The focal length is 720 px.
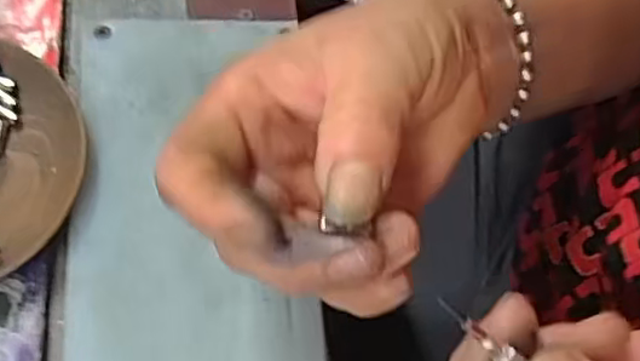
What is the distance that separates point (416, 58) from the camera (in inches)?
8.50

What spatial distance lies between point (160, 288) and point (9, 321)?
0.188ft

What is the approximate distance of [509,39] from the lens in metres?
0.281

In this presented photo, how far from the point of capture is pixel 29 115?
0.281 meters

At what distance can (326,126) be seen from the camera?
0.650ft

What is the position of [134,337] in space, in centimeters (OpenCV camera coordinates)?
(-6.6, 5.6, 24.4)

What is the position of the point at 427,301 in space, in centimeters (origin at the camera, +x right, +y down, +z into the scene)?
(5.8, 6.9, 42.4)

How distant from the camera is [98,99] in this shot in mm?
292

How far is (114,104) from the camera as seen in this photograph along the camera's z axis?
11.53 inches

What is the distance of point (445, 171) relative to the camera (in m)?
0.258

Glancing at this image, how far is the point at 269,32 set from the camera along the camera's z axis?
32.5 cm

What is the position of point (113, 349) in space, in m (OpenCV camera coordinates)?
(-0.073, 0.059, 0.240)

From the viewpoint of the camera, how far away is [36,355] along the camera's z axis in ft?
0.780
